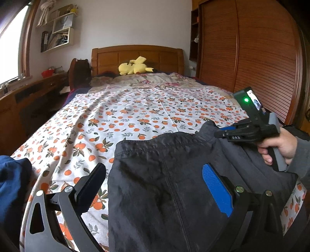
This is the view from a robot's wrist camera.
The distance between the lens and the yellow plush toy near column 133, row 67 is 57.6 in.
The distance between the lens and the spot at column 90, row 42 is 51.0 in.
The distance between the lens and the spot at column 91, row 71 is 57.5 in.
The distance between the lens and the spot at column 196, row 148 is 10.7 in.
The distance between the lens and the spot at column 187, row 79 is 57.6 in.
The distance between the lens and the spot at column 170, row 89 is 38.0 in.
